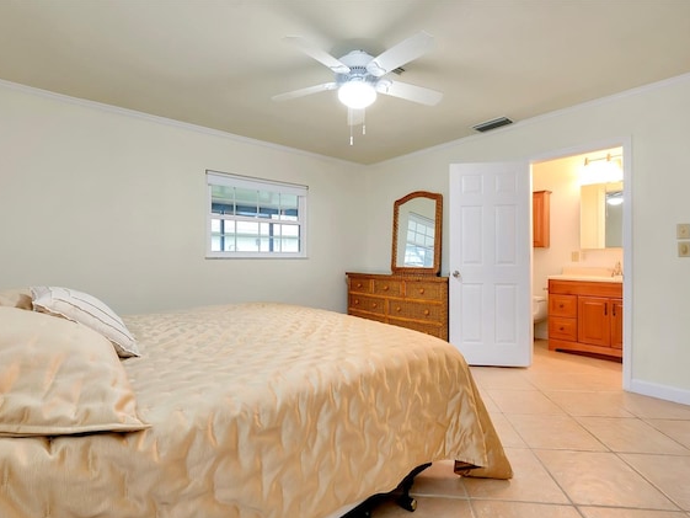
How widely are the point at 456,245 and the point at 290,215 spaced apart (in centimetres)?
198

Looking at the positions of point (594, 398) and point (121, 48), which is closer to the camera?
point (121, 48)

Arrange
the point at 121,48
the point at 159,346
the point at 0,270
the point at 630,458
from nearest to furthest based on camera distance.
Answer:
1. the point at 159,346
2. the point at 630,458
3. the point at 121,48
4. the point at 0,270

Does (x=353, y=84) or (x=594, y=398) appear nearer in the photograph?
(x=353, y=84)

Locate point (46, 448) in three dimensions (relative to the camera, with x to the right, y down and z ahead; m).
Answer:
(-0.63, 0.40, 0.74)

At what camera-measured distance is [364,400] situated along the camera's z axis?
1.23m

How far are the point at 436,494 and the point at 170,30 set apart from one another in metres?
2.80

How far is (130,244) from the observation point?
3131 millimetres

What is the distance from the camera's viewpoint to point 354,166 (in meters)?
4.85

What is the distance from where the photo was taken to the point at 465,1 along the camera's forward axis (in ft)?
5.85

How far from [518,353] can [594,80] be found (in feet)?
7.85

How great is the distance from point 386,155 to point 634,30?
107 inches

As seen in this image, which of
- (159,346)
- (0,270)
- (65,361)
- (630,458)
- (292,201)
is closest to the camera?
(65,361)

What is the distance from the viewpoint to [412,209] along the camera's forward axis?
4.40 metres

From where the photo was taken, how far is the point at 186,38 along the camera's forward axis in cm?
209

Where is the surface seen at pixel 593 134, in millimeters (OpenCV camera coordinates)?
(2093, -1047, 2959)

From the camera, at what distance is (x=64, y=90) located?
2723 mm

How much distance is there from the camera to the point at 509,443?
2.01 metres

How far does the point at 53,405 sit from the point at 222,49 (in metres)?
2.17

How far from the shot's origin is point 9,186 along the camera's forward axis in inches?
104

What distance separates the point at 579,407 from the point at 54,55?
14.0 feet

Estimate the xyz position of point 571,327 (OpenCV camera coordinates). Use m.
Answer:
(2.55, 0.78, 3.95)

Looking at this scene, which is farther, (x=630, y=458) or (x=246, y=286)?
(x=246, y=286)
